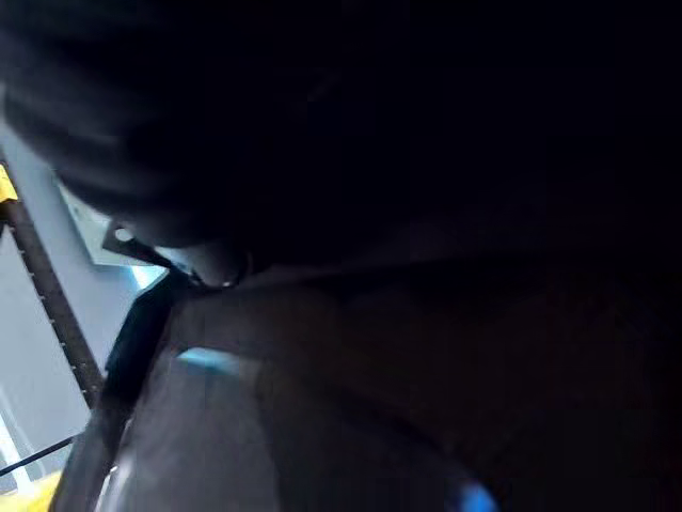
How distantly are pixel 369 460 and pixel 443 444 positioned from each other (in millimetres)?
36

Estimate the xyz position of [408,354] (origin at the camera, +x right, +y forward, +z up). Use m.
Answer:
(0.021, 0.104, -0.030)

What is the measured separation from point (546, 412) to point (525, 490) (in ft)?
0.069

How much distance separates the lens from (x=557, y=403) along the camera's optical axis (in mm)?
95

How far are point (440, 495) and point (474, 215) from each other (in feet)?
0.270

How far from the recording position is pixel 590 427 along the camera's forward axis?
0.093 meters

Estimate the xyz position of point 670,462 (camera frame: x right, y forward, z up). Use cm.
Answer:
(11.4, 11.6, -7.1)

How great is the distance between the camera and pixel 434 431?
94 millimetres

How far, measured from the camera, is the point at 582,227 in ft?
0.346

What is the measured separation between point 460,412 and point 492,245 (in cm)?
5.2

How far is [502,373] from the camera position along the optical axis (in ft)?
0.321

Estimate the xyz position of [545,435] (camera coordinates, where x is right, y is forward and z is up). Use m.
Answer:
(0.055, 0.092, -0.049)

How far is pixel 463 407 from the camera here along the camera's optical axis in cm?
9.6

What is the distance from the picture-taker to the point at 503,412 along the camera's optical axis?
0.310ft

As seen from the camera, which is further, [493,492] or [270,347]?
[270,347]

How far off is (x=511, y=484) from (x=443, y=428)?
0.81 inches

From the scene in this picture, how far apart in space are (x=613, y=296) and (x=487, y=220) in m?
0.042

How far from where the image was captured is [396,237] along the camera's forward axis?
11.3 centimetres

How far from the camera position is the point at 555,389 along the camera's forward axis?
0.314 ft
